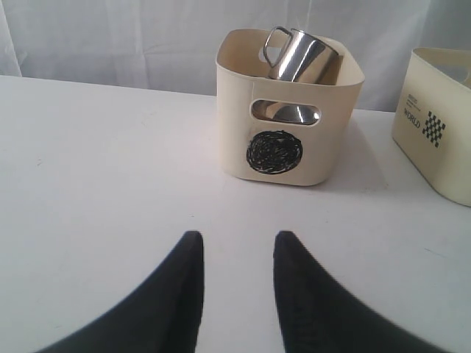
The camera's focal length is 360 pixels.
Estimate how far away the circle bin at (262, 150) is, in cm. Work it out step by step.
Real size ≈ 15.7 cm
Edge pixels: (217, 100), (350, 116)
Size in the image = sqrt((350 - 217)^2 + (116 - 100)^2) = 134 px
Distance from the camera = focal length * real size / size in the image = 360 * 15.7 / 134 = 42.2 cm
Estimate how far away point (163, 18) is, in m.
0.700
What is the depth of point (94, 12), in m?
0.703
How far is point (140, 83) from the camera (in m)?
0.770
